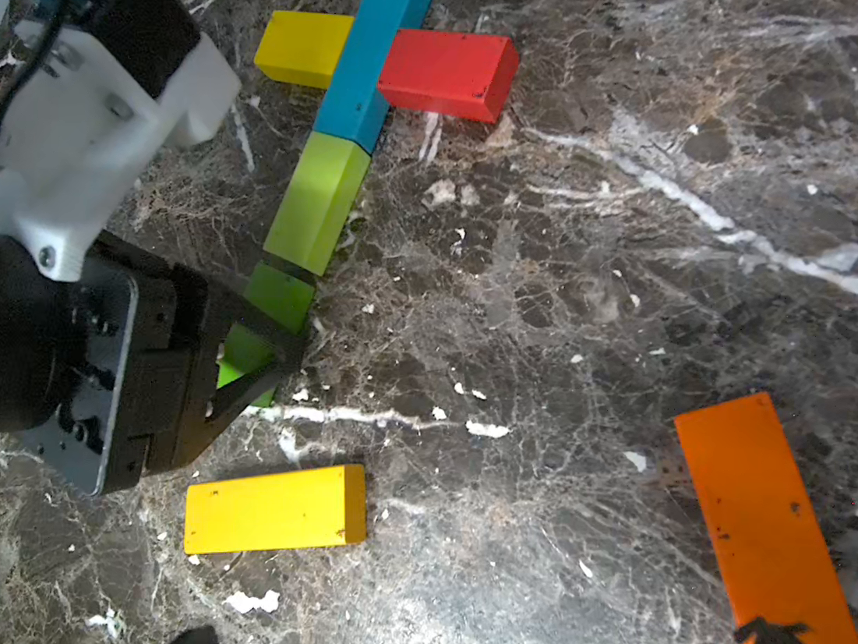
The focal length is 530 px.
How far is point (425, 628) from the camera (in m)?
0.205
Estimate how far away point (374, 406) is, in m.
0.232
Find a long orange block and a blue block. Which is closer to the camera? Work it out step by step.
Long orange block: at (775, 564), depth ≈ 15.2 cm
Blue block: at (397, 2), depth ≈ 25.1 cm
Comparison: 15.2 < 25.1
Answer: long orange block
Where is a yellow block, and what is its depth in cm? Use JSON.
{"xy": [292, 509], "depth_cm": 22.1}
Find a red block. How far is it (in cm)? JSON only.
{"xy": [448, 74], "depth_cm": 23.1}
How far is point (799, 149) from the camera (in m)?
0.182
